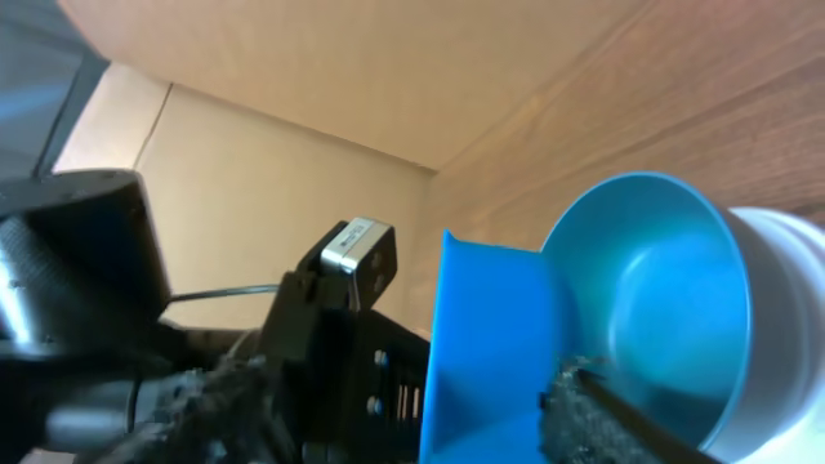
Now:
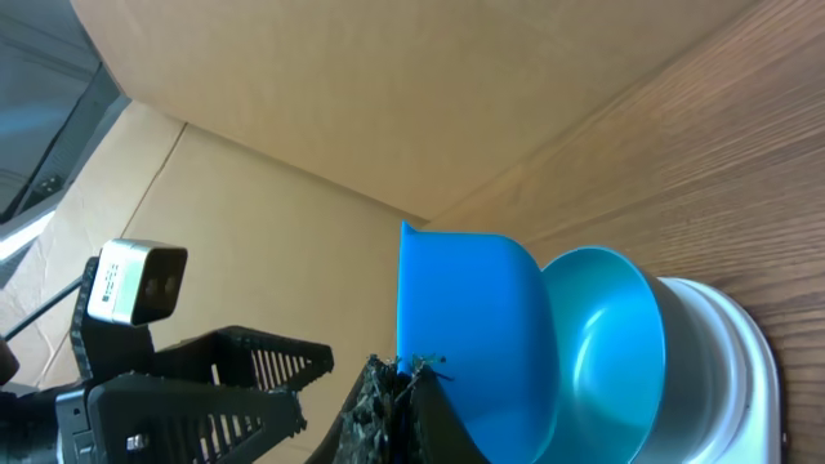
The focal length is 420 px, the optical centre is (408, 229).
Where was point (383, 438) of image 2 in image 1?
on the gripper
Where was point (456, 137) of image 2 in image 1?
[461, 70]
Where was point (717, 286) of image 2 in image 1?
[802, 214]
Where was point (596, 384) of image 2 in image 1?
[638, 341]
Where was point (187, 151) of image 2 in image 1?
[176, 112]
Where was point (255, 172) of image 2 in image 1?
[250, 130]
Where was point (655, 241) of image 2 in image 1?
[707, 166]
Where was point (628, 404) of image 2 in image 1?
[681, 364]
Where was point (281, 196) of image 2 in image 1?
[280, 155]
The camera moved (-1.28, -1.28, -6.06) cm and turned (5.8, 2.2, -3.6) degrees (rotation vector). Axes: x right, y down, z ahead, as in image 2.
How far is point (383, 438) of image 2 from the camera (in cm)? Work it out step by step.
Same point in image 1: it moves with the camera, so can't triangulate
Depth by eye ≈ 6.0 cm
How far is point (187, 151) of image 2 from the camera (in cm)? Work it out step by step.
Same point in image 1: (176, 112)
Lens distortion: small
Without the rotation = (176, 112) rotated by (-5.8, -2.2, 3.6) degrees = (167, 140)
Disparity in x = 167 - 187 = -20 px
Pixels from centre = 167 - 408 = -241 px
Depth = (focal length · move right - pixels from centre · move ahead) / disparity = (420 · (-1.28) - (-241) · (-6.06)) / (-20) = (-537.6 - 1460.46) / (-20) = -1998.06 / (-20) = 99.9 cm
